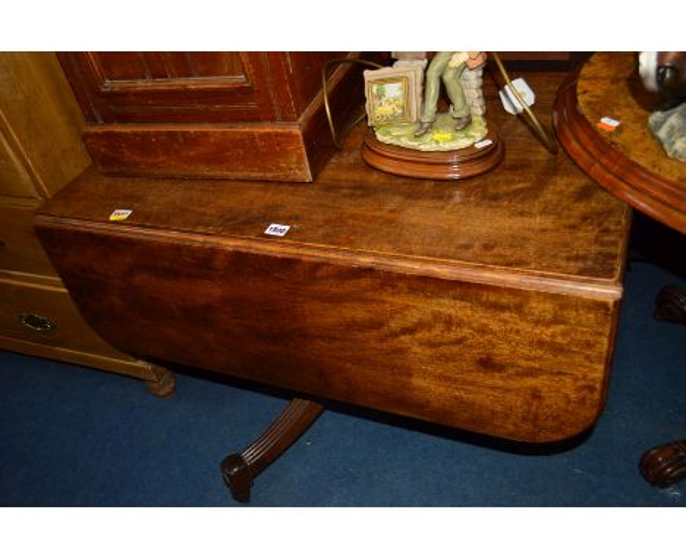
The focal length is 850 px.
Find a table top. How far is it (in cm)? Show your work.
Location: (395, 214)
Edges: (47, 205), (628, 219)
Size in pixels = sqrt((628 - 47)^2 + (219 - 205)^2) = 581 px
Physical size ≈ 99.9 cm
Depth = focal length * physical size / size in pixels = 850 * 99.9 / 581 = 146.2 cm
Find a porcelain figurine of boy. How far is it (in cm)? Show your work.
Location: (453, 87)
Edges: (421, 135), (462, 52)
Size in pixels = sqrt((462 - 421)^2 + (135 - 52)^2) = 93 px
Physical size ≈ 16.3 cm
Depth = focal length * physical size / size in pixels = 850 * 16.3 / 93 = 149.0 cm
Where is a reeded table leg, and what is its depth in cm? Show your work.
Location: (268, 446)
Edges: (229, 487), (314, 402)
Size in pixels = sqrt((314 - 229)^2 + (487 - 402)^2) = 120 px
Physical size ≈ 28.3 cm
Depth = focal length * physical size / size in pixels = 850 * 28.3 / 120 = 200.5 cm
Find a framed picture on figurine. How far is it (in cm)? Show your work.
Location: (393, 94)
Edges: (370, 125), (415, 66)
Size in pixels = sqrt((415 - 370)^2 + (125 - 66)^2) = 74 px
Physical size ≈ 13.4 cm
Depth = focal length * physical size / size in pixels = 850 * 13.4 / 74 = 153.9 cm
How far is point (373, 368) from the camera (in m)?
1.517
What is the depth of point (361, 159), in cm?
162.1
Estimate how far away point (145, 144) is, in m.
1.658
